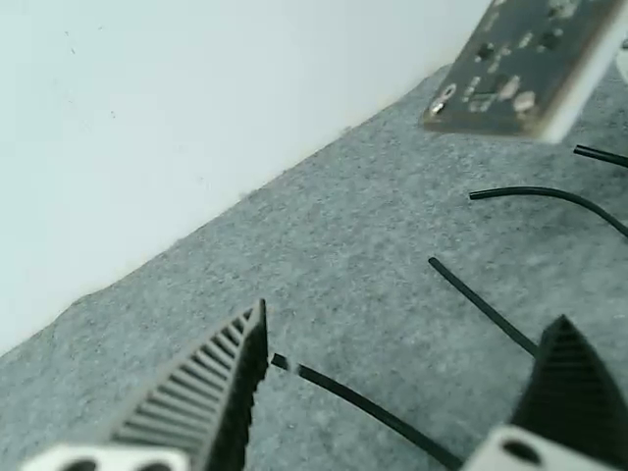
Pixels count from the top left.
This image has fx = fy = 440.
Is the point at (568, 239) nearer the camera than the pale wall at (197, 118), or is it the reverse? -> The point at (568, 239) is the nearer one.
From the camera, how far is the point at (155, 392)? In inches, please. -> Around 3.5 inches.
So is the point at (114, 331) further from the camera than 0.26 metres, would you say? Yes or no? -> Yes
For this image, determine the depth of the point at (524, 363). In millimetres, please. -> About 190 millimetres.
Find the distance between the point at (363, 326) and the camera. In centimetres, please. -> It's about 23.8 centimetres away.
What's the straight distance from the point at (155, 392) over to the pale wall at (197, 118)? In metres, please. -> They're about 0.340 metres apart.
